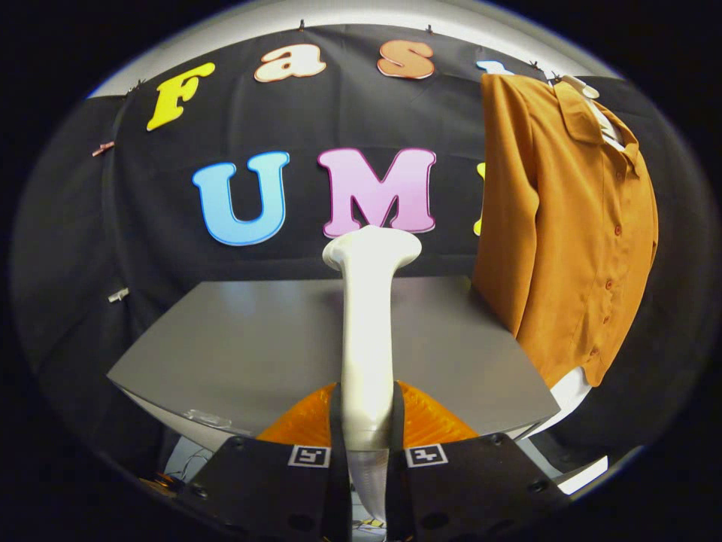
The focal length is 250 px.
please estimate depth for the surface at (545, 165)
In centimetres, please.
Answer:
19.1 cm.
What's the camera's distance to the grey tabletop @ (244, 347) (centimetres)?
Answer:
25.4 cm.
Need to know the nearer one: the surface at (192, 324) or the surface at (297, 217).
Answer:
The surface at (192, 324).
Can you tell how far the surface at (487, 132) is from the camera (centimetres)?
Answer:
21.6 cm.
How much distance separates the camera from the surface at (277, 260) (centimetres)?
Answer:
75.1 cm.
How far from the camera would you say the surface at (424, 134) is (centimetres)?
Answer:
63.9 cm.
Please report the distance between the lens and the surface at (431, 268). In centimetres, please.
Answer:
83.3 cm.
